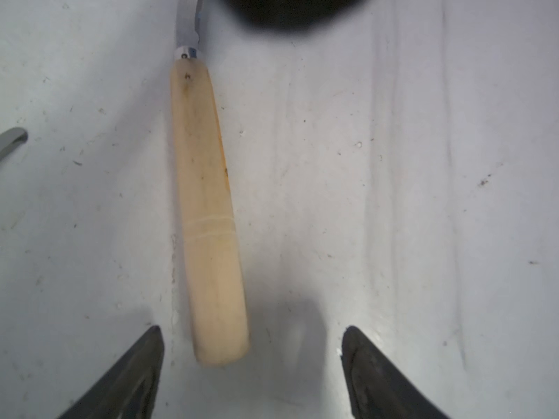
Depth reading at the surface at (2, 235)? Reply in plain English.
That's 4.0 in.
What's the spatial distance between the surface at (464, 324) and the surface at (503, 363)? Reply in plain English.
They're about 0.9 in apart.
Give the depth of the surface at (408, 186) relative to the camera. Reply in plain English.
5.3 in or so.
